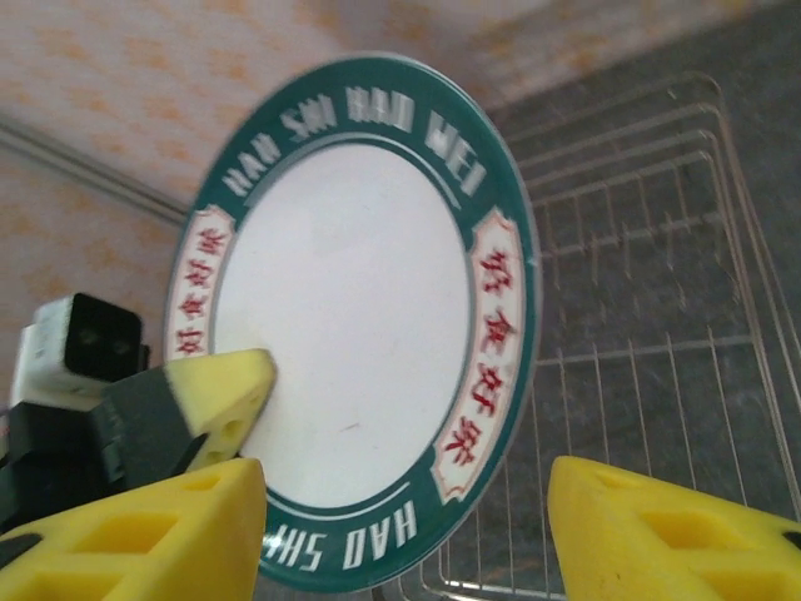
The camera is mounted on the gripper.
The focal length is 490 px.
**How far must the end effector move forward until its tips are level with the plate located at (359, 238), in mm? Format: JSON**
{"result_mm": 101}

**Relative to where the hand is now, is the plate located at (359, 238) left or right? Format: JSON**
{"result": "left"}

